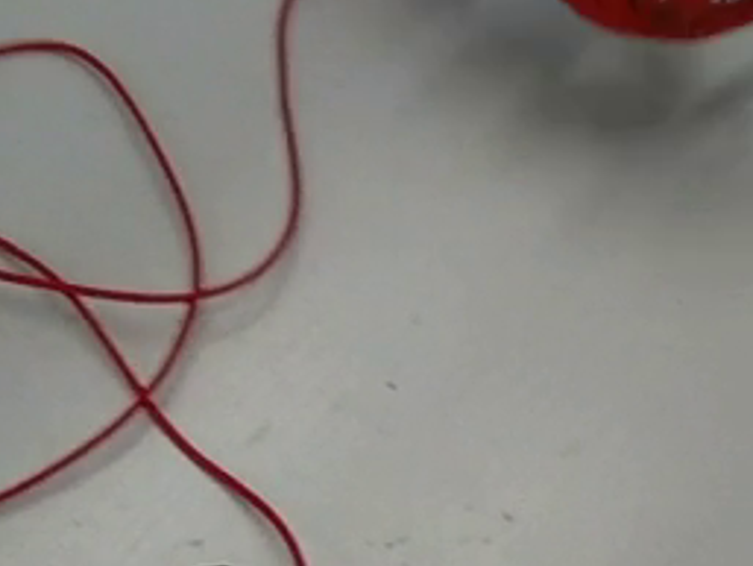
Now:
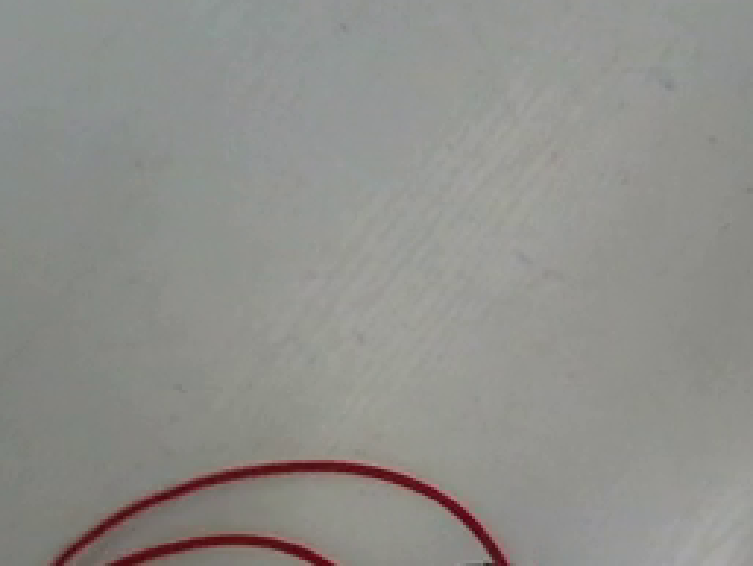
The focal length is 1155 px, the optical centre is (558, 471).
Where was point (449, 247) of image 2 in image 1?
[251, 62]
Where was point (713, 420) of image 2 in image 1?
[462, 186]
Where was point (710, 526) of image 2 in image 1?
[457, 260]
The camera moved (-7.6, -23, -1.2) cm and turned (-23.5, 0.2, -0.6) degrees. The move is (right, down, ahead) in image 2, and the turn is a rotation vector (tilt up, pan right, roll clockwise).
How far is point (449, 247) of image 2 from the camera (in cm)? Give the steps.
Match in image 1: (251, 62)
Lens distortion: small
Without the rotation = (251, 62) rotated by (23.5, -0.2, 0.6) degrees = (165, -612)
Parallax in y = -612 - 247 = -859 px
Pixels from centre = -612 - 471 = -1083 px
Depth = (focal length * move down - pixels from centre * move ahead) / parallax = (1155 * (-23) - (-1083) * (-1.2)) / (-859) = (-26565 - 1299.6) / (-859) = -27864.6 / (-859) = 32.4 cm
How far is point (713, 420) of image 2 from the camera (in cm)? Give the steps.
Match in image 1: (462, 186)
Lens distortion: small
Without the rotation = (462, 186) rotated by (23.5, -0.2, 0.6) degrees = (443, -412)
Parallax in y = -412 - 420 = -832 px
Pixels from centre = -412 - 471 = -883 px
Depth = (focal length * move down - pixels from centre * move ahead) / parallax = (1155 * (-23) - (-883) * (-1.2)) / (-832) = (-26565 - 1059.6) / (-832) = -27624.6 / (-832) = 33.2 cm
